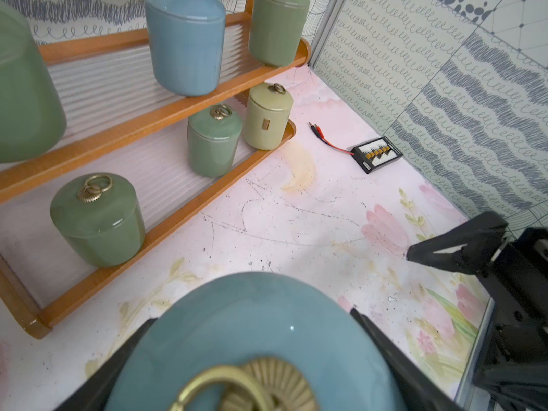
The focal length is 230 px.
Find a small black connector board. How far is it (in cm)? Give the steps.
Pixel: (377, 151)
Edges: (370, 140), (382, 166)
Apparent span = √((382 − 370)² + (166 − 140)²) = 29 px
Actual span ≈ 7.1 cm
Depth = focal length × actual span / apparent span = 230 × 7.1 / 29 = 56.3 cm
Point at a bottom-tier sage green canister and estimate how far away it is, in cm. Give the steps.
Pixel: (94, 207)
Edges: (84, 175), (111, 265)
Apparent span = √((111 − 84)² + (265 − 175)²) = 94 px
Actual span ≈ 9.8 cm
Depth = focal length × actual span / apparent span = 230 × 9.8 / 94 = 24.0 cm
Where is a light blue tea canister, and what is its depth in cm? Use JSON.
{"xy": [185, 23], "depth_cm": 20.2}
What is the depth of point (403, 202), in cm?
52.5
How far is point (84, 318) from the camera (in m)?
0.26
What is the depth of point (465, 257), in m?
0.23
